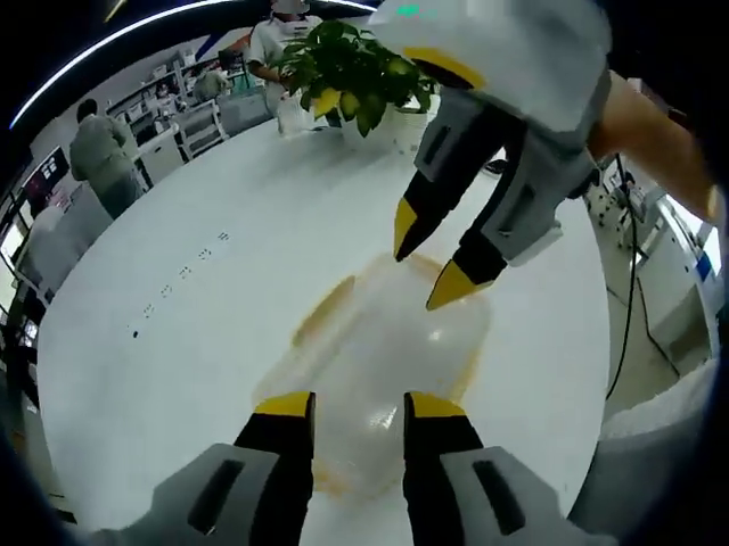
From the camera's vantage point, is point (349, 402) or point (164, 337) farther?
point (164, 337)

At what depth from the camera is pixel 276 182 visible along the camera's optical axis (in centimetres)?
42.8

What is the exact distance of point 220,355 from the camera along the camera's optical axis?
0.217 metres

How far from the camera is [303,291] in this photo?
267mm

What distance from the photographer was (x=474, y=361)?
0.692 ft

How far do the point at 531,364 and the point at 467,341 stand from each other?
83 mm

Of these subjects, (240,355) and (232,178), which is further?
(232,178)

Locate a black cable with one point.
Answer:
(630, 319)

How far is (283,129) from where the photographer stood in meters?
0.608

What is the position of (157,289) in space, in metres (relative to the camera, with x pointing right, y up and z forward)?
(-0.312, -0.012, 0.274)

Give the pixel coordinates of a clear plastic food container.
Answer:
[382, 341]

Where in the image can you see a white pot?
(369, 139)

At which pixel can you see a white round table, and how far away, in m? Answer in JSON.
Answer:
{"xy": [194, 341], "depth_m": 0.225}

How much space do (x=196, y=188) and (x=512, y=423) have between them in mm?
733

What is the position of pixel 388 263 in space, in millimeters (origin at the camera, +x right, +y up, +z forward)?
(34, 23, 290)

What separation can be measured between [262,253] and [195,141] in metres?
2.671

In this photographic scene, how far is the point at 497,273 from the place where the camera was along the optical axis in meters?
0.108

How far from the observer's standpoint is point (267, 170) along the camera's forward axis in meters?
0.473

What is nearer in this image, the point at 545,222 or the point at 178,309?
the point at 545,222

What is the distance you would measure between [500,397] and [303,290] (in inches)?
9.41

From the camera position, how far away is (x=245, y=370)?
209 mm
